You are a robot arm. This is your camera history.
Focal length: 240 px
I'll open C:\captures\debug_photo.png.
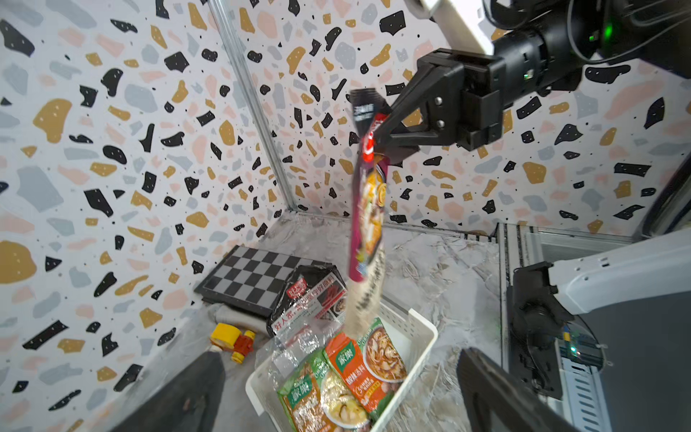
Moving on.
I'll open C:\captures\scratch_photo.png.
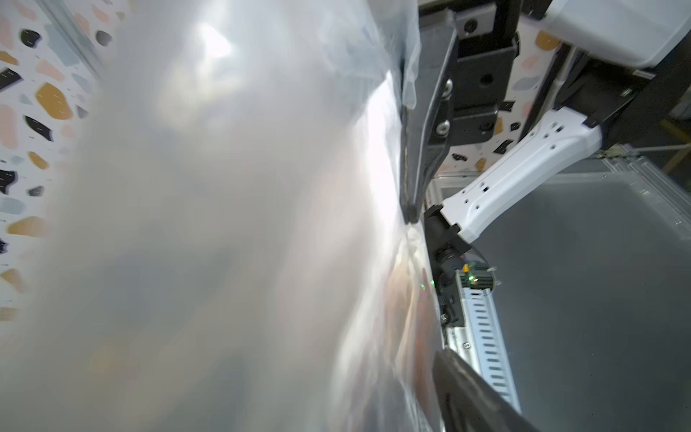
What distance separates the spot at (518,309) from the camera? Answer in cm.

approximately 42.9 cm

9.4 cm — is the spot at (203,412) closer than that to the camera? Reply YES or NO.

YES

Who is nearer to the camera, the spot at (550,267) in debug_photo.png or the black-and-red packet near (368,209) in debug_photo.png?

the black-and-red packet near (368,209) in debug_photo.png

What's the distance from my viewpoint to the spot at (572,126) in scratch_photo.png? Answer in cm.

approximately 30.3 cm

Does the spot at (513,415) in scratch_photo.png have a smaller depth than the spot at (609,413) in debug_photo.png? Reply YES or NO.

YES

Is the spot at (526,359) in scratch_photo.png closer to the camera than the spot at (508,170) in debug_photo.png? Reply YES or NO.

YES

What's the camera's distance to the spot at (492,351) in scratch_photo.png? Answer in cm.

approximately 39.3 cm

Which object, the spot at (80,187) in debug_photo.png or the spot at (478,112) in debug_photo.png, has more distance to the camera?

the spot at (80,187) in debug_photo.png

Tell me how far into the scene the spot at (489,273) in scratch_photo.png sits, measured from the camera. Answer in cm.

approximately 47.4 cm

